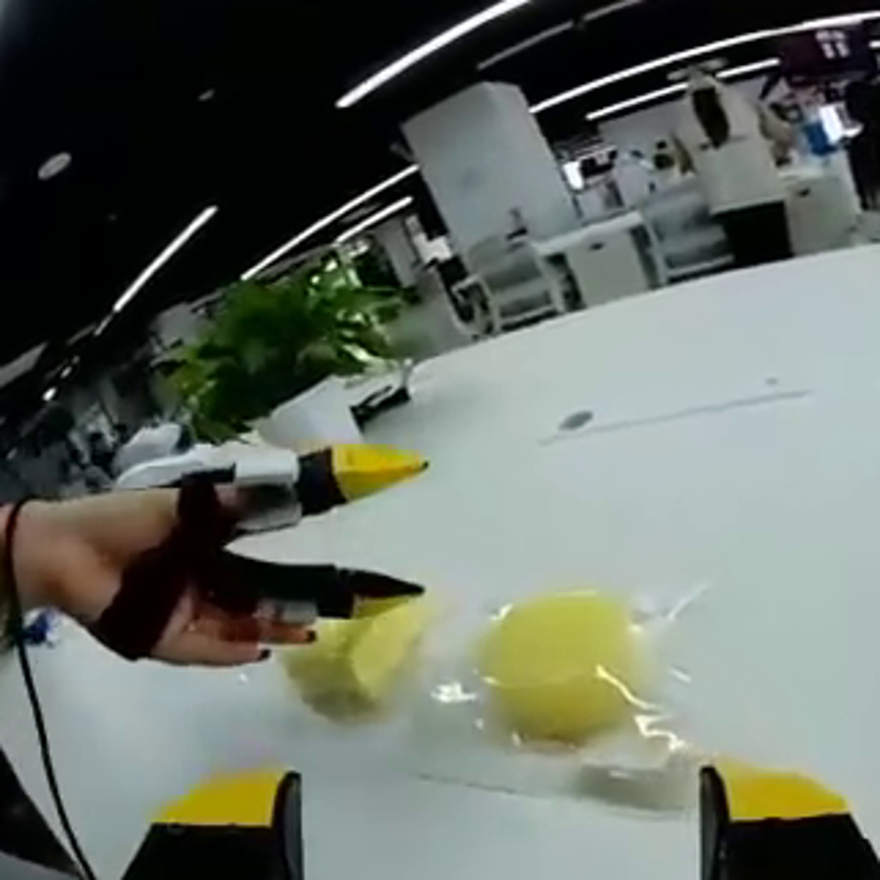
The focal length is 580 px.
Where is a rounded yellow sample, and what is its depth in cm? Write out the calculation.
Position in the image: (560, 662)
Edges: (491, 689), (636, 646)
Apparent span = √((636 - 491)² + (689 - 646)²) = 151 px
Physical span ≈ 7.2 cm
Distance from the camera = focal length · physical span / apparent span = 580 · 7.2 / 151 = 27.7 cm
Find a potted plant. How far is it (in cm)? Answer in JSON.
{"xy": [272, 352], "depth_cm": 73.8}
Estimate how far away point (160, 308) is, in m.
5.060
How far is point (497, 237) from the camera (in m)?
5.264
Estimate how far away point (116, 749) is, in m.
0.431
